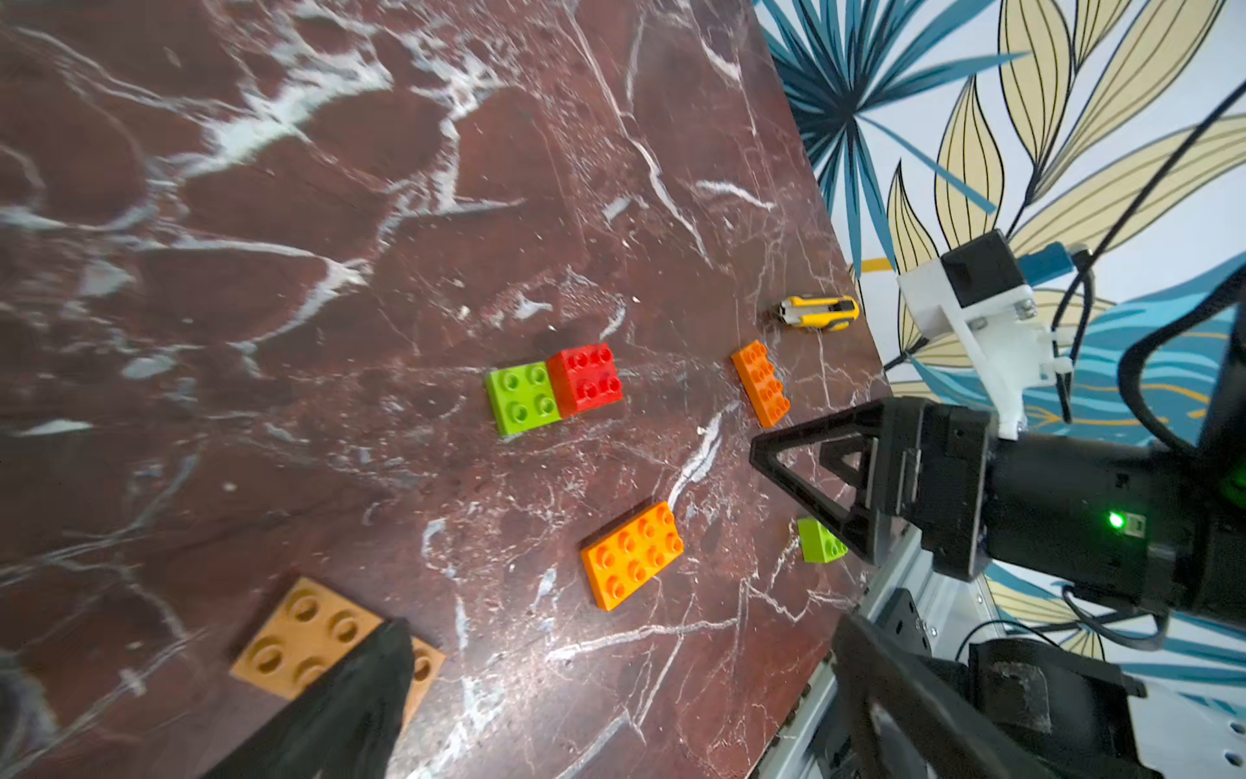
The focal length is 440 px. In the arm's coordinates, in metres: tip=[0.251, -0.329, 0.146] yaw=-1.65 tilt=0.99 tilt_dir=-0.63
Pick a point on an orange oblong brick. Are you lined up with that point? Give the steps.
Orange oblong brick: pixel (638, 550)
Spot straight below the gripper: (435, 588)
Gap right in the picture ≈ 0.107 m
Gap up in the picture ≈ 0.015 m
Picture right, in the arm's axes = (cos(yaw), sin(yaw)) = (cos(-1.65), sin(-1.65)) = (-0.079, -0.997)
Picture up, in the arm's axes = (-sin(yaw), cos(yaw)) = (0.997, -0.079)
Move = gap right × picture right + gap up × picture up = 0.107 × (-0.079, -0.997) + 0.015 × (0.997, -0.079) = (0.007, -0.108) m
New position = tip + move = (0.251, -0.329) + (0.007, -0.108) = (0.258, -0.437) m
Distance to move = √(0.007² + (-0.108)²) = 0.108 m
Lined up (within 0.02 m)? 0.108 ≥ 0.02, so no
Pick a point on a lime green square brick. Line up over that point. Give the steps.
Lime green square brick: pixel (521, 393)
Spot straight below the gripper: (435, 588)
Gap right in the picture ≈ 0.028 m
Gap up in the picture ≈ 0.088 m
Picture right, in the arm's axes = (cos(yaw), sin(yaw)) = (cos(-1.65), sin(-1.65)) = (-0.079, -0.997)
Picture up, in the arm's axes = (-sin(yaw), cos(yaw)) = (0.997, -0.079)
Move = gap right × picture right + gap up × picture up = 0.028 × (-0.079, -0.997) + 0.088 × (0.997, -0.079) = (0.086, -0.035) m
New position = tip + move = (0.251, -0.329) + (0.086, -0.035) = (0.337, -0.364) m
Distance to move = √(0.086² + (-0.035)²) = 0.093 m
Lined up already (within 0.02 m)? 0.093 ≥ 0.02, so no
